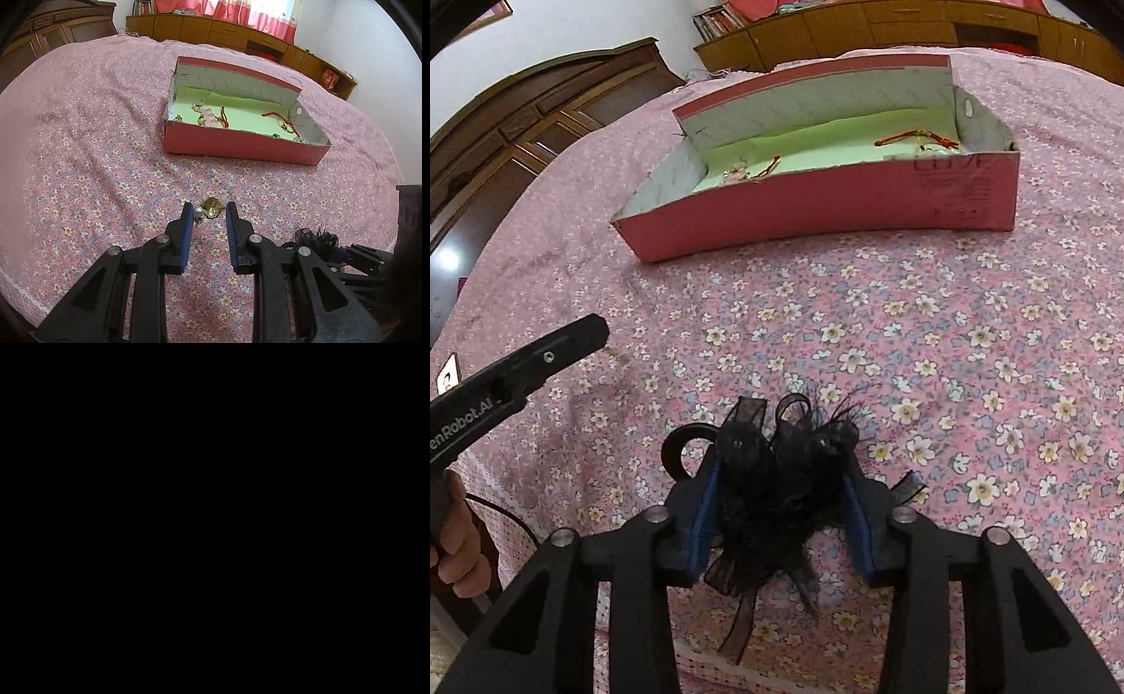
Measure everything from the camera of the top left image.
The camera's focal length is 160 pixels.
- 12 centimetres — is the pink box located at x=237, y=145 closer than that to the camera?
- nope
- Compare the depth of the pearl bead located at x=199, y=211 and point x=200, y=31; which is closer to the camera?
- the pearl bead located at x=199, y=211
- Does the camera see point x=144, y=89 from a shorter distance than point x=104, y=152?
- nope
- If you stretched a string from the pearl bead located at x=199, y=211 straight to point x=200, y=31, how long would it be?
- about 228.2 centimetres
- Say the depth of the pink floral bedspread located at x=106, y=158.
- about 17.4 centimetres
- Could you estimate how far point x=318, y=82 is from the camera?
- about 166.7 centimetres
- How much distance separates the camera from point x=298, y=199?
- about 19.8 centimetres
